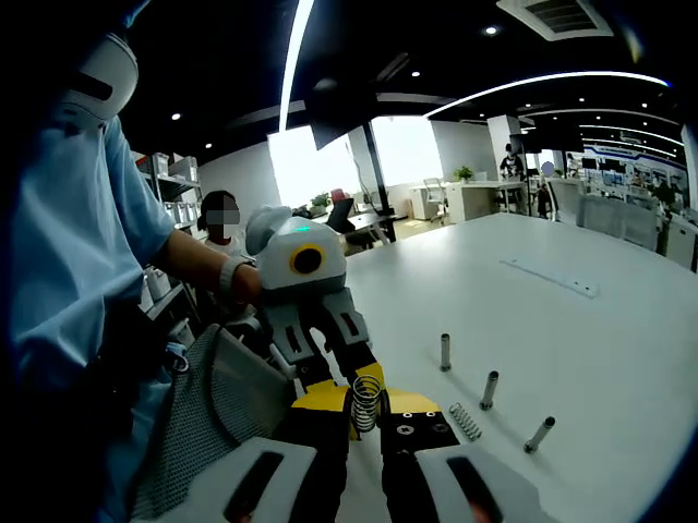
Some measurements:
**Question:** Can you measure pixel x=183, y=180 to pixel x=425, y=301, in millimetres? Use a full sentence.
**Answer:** The segment joining pixel x=183, y=180 and pixel x=425, y=301 has a length of 3249 millimetres.

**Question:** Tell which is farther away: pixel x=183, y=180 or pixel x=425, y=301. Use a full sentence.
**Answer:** Of pixel x=183, y=180 and pixel x=425, y=301, the one with the larger depth is pixel x=183, y=180.

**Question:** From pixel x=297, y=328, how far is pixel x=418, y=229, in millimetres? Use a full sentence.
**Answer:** The straight-line distance between pixel x=297, y=328 and pixel x=418, y=229 is 3947 millimetres.

